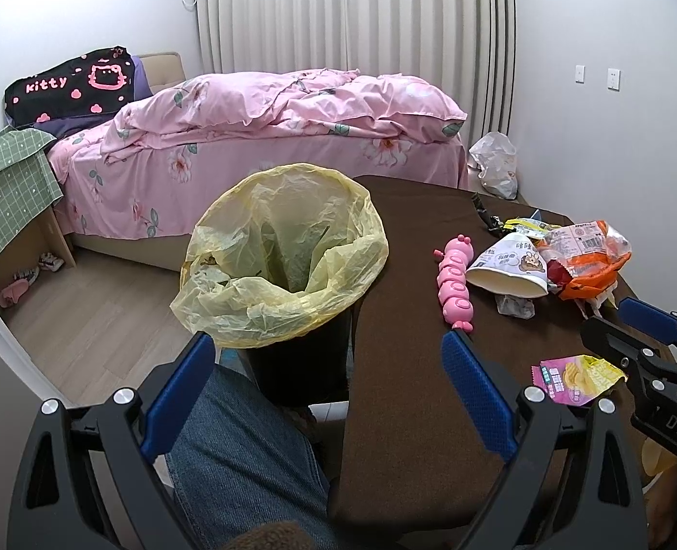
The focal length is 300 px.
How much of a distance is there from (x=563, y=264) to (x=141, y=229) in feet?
4.112

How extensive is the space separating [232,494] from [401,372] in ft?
0.596

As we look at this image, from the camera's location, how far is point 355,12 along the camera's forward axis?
1.636 meters

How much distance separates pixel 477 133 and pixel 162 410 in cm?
257.1

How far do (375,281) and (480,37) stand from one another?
2.414 metres

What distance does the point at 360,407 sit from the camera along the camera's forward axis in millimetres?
213

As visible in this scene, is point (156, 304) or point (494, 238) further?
point (156, 304)

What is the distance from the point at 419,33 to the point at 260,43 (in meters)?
1.338

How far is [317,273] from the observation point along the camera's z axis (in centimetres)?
35.4

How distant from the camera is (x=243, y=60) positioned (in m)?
2.021

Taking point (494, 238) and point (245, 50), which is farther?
point (245, 50)

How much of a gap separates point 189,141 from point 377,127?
1.738 feet

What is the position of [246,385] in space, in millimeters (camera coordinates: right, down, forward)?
(-105, 130, 318)

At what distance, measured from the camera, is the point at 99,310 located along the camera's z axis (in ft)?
3.088

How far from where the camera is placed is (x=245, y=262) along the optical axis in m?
0.409

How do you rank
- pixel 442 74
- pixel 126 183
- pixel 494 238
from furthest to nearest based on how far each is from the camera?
pixel 442 74, pixel 126 183, pixel 494 238

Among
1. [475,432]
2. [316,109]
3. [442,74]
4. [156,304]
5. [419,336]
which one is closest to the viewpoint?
[475,432]

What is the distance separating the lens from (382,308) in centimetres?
29.5

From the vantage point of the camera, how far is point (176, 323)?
0.921 m

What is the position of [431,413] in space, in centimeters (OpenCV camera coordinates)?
(7.3, 10.9, 20.7)

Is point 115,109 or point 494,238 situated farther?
point 115,109

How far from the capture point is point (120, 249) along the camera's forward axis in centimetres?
108.5

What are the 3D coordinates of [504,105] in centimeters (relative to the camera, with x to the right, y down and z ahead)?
(134.6, -131.9, 181.0)
